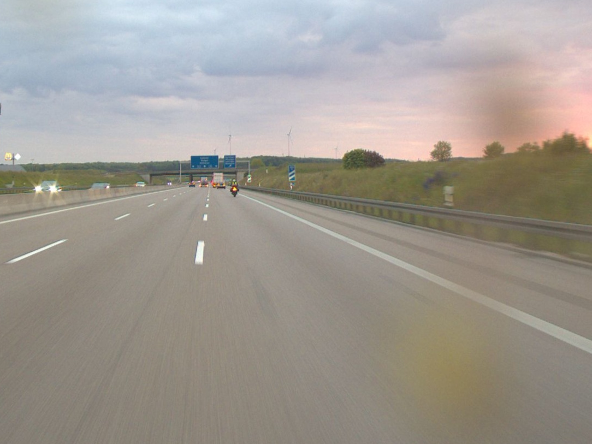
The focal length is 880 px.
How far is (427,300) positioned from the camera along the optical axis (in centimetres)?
1135

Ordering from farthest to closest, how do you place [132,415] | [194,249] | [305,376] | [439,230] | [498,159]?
1. [498,159]
2. [439,230]
3. [194,249]
4. [305,376]
5. [132,415]

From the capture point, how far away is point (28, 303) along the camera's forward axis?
414 inches

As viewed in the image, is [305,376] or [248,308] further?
[248,308]

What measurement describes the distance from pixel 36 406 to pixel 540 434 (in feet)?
10.5

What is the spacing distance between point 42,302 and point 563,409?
6.61m

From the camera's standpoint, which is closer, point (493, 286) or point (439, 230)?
point (493, 286)

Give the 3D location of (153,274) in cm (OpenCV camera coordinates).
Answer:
(-227, 80, 1390)

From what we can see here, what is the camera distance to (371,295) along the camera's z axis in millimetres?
11810

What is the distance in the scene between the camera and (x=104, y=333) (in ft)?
28.1

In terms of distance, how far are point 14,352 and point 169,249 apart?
433 inches

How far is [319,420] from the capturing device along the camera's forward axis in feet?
18.6

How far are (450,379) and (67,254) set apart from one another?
11.8 metres

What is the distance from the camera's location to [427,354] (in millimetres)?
7863

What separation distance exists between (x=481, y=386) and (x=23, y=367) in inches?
139

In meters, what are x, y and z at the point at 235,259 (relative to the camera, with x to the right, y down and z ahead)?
(-1.14, 0.68, 16.59)

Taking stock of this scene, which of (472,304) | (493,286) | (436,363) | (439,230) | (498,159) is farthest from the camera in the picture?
(498,159)

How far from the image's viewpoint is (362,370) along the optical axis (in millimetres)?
7172

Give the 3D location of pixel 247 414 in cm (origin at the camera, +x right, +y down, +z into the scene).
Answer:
(-32, 119, 576)

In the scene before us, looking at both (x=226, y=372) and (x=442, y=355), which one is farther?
(x=442, y=355)

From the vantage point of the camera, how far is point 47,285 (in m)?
12.2

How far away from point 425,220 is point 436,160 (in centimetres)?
1696

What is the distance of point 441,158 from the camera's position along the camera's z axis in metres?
48.5
